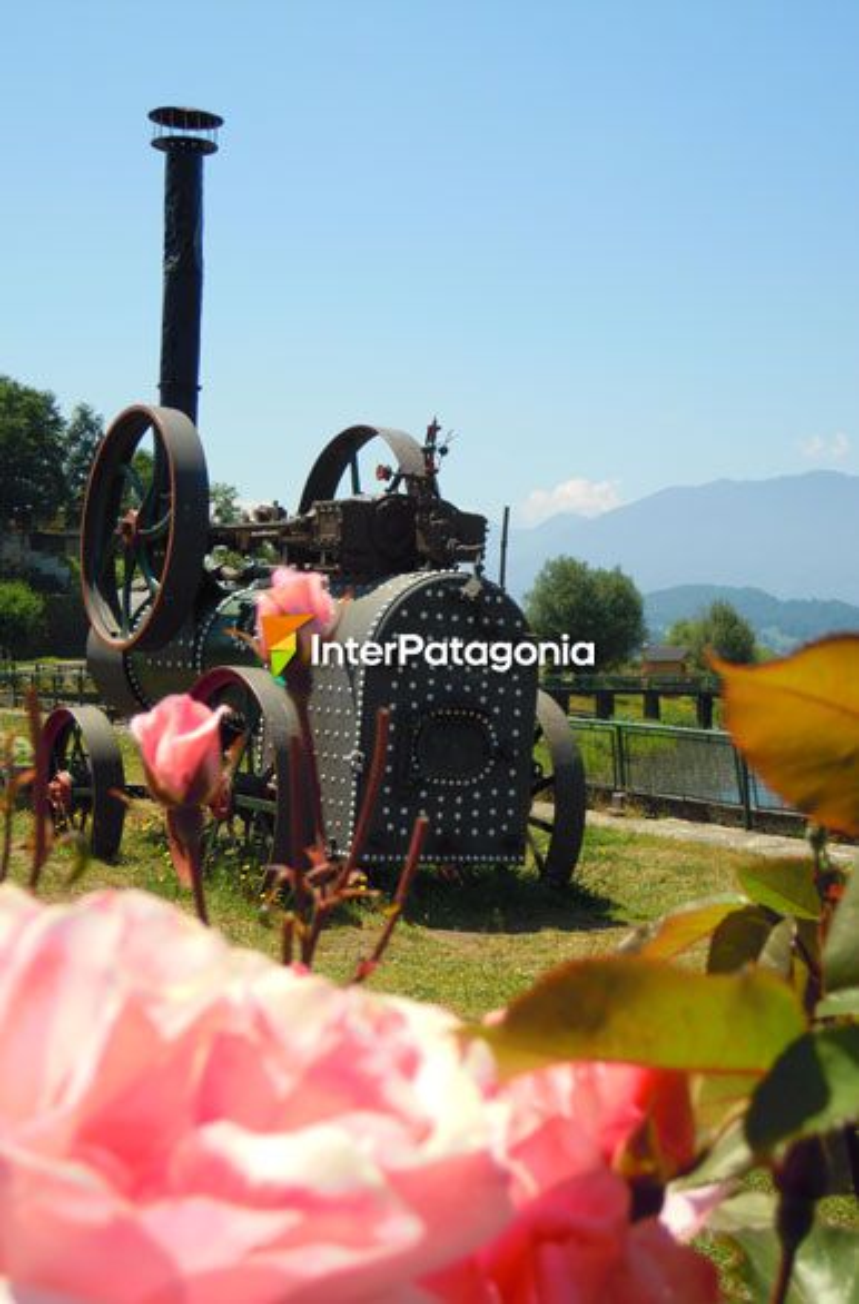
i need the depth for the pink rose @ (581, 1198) 58.9 cm
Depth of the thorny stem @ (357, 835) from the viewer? 66.5 cm
